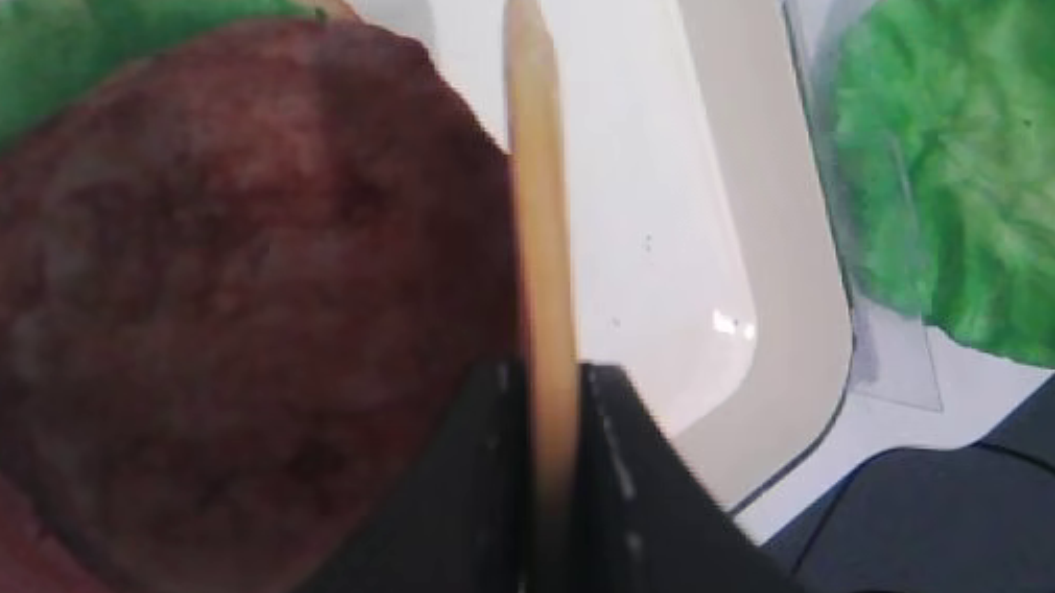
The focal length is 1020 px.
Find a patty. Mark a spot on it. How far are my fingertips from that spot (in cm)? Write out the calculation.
Where the fingertips would meet: at (547, 404), depth ~ 12.1 cm
Patty: at (232, 282), depth ~ 14.6 cm
Forward = object depth - fingertip depth = 14.6 - 12.1 = 2.5 cm
Right of the fingertips ~ -4.5 cm
Down from the fingertips ~ -1.2 cm
Distance = sqrt(forward**2 + right**2 + down**2) = sqrt(2.5**2 + (-4.5)**2 + (-1.2)**2) = 5.3 cm
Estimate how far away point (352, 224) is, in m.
0.16
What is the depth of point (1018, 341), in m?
0.29
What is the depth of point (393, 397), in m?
0.16
